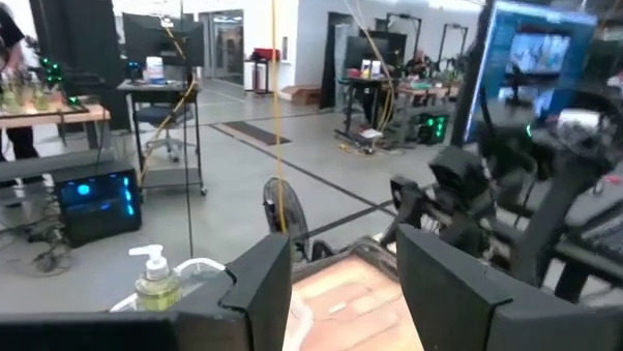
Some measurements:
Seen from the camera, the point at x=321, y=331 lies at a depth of 0.65 meters.
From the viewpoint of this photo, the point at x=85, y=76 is 2.48 meters away.
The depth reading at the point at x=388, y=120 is 5.04 meters.
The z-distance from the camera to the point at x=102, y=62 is 2.71 meters.
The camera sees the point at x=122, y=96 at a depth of 2.77 meters.
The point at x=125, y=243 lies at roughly 2.33 meters from the camera.
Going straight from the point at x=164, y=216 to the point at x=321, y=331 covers 2.37 meters.
